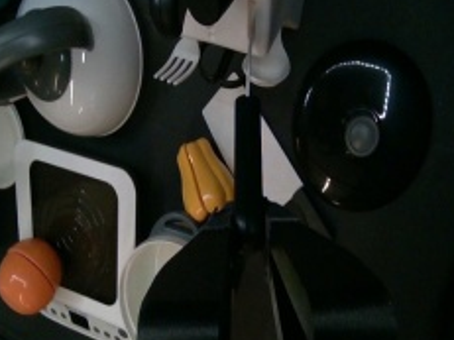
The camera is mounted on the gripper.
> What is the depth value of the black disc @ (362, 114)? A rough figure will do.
10 inches
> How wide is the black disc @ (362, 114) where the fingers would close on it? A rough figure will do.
4 inches
